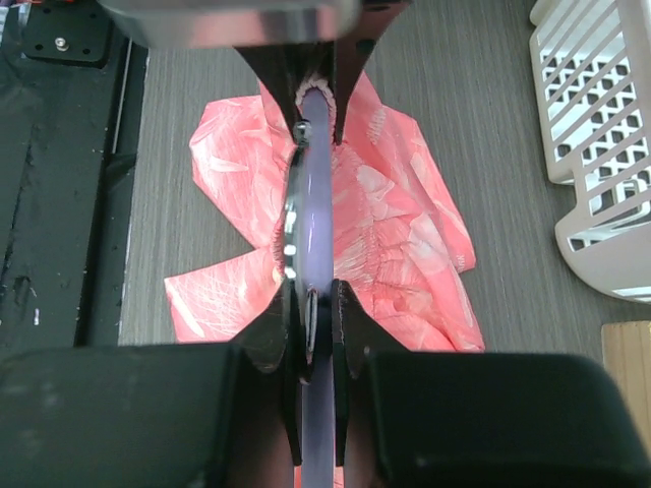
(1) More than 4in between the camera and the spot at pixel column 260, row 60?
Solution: Yep
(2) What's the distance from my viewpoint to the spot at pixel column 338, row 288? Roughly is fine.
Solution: 0.13m
